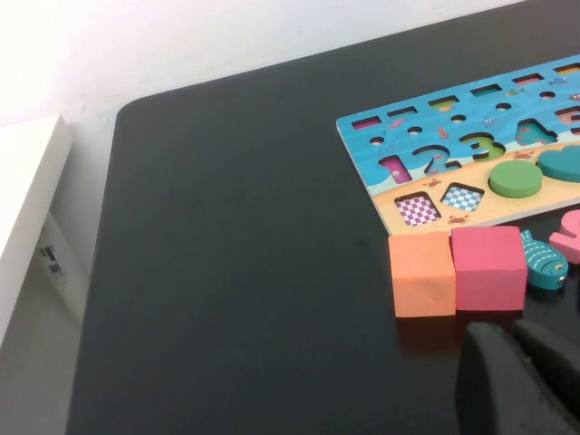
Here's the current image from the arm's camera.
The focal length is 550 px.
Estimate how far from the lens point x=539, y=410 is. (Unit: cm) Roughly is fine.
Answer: 8 cm
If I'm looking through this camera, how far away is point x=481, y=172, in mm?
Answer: 422 mm
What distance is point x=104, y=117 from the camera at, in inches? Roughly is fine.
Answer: 26 in
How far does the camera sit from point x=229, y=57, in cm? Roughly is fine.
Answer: 65 cm
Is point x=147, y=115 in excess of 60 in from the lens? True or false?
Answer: false
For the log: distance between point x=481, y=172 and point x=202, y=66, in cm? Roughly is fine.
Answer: 37 cm
